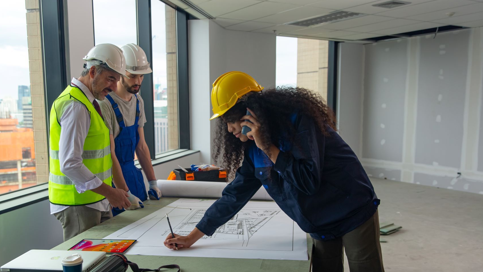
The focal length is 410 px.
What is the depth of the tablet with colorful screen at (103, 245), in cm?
165.1
